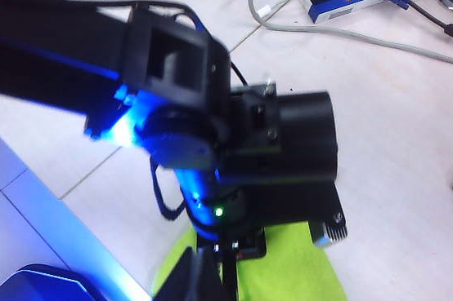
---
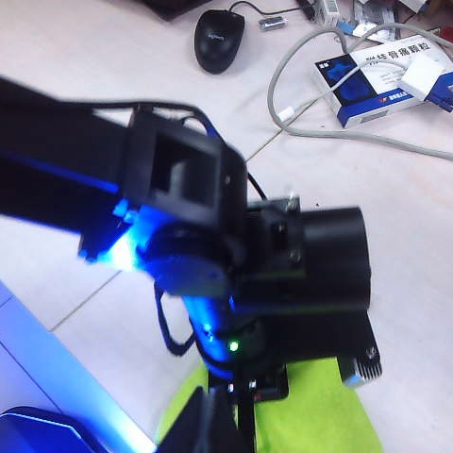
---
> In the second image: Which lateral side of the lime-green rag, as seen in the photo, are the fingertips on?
left
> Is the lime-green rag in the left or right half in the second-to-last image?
right
